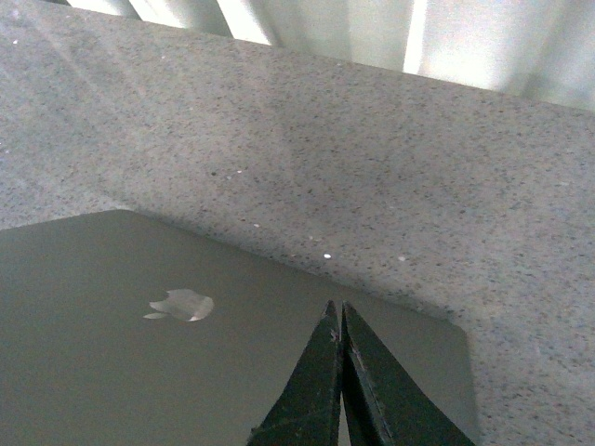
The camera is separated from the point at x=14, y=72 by 0.459 m.
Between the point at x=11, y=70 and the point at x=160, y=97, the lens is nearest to the point at x=160, y=97.
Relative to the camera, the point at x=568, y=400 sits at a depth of 0.233 m.
